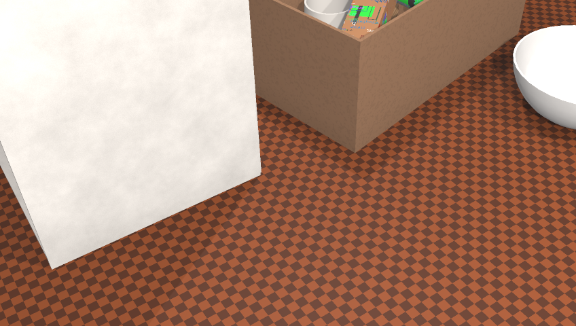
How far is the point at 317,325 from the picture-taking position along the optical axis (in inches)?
28.11

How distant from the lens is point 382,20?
0.934 m

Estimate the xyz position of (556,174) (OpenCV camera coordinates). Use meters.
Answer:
(0.338, 0.014, 0.871)

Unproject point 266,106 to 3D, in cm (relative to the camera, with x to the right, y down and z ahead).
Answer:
(-3.1, -8.1, 99.3)

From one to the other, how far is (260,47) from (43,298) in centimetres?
42.8

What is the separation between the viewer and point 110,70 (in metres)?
0.676

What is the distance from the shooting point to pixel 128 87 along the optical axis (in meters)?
0.699

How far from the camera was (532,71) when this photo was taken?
0.991 meters

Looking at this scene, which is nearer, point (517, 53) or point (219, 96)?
point (219, 96)

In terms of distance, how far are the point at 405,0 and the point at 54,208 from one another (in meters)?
0.587

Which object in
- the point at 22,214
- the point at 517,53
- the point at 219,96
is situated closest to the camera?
the point at 219,96

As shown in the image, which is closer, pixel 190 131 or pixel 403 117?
pixel 190 131

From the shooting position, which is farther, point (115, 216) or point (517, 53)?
point (517, 53)

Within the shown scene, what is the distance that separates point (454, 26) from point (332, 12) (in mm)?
204

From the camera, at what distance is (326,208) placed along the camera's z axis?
0.839 metres

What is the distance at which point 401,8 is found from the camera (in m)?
1.180

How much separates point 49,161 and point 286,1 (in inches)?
21.97

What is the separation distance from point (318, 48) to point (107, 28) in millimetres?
295

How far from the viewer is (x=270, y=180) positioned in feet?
2.877

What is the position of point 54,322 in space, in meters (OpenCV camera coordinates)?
(-0.245, 0.167, 0.726)

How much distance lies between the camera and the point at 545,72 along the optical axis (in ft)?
3.280

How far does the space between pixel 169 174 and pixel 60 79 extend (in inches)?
7.43

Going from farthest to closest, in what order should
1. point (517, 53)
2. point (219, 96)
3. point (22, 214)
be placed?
point (517, 53), point (22, 214), point (219, 96)
